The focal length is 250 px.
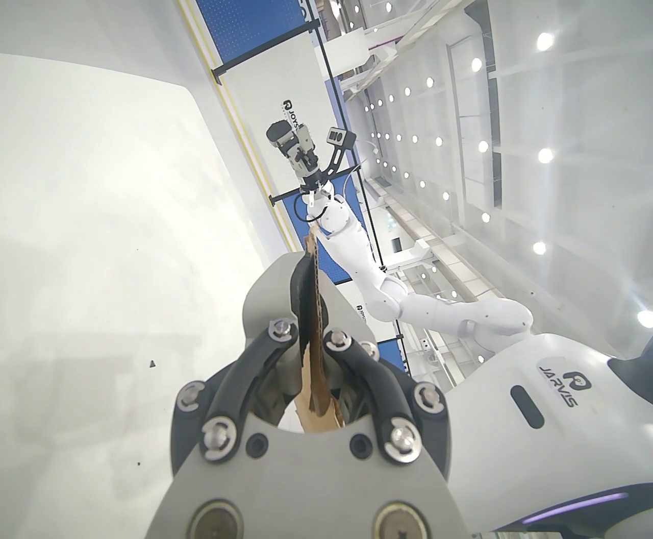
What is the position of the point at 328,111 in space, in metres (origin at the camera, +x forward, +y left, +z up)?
(2.592, -0.182, 1.758)

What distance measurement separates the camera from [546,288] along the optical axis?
13.592 feet

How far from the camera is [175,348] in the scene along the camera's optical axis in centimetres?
31.2

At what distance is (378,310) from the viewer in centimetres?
71.1

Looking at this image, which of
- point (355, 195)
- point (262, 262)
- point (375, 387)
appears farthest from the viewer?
point (355, 195)

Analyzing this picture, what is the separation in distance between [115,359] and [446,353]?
243.62 inches

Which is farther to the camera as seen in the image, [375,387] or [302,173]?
[302,173]

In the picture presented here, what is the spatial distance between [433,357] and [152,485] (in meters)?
5.999

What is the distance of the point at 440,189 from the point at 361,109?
3315mm

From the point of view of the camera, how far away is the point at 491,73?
3775 mm

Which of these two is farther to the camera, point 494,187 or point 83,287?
point 494,187

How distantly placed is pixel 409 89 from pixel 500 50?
8.507 ft

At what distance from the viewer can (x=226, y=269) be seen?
49.4 centimetres

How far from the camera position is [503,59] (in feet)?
11.452

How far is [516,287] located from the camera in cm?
468.0

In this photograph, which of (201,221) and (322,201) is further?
(322,201)

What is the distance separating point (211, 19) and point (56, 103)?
3.137 m

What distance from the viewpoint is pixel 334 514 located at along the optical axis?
0.046 meters

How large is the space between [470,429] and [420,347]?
5630 millimetres

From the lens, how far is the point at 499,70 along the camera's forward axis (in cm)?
361.2

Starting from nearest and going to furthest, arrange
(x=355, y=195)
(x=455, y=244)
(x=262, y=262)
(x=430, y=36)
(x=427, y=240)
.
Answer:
(x=262, y=262)
(x=355, y=195)
(x=430, y=36)
(x=455, y=244)
(x=427, y=240)

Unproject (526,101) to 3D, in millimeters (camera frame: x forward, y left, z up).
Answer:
(3434, -3282, 2644)

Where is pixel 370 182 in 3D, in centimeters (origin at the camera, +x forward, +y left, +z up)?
(758.4, -181.7, 284.2)
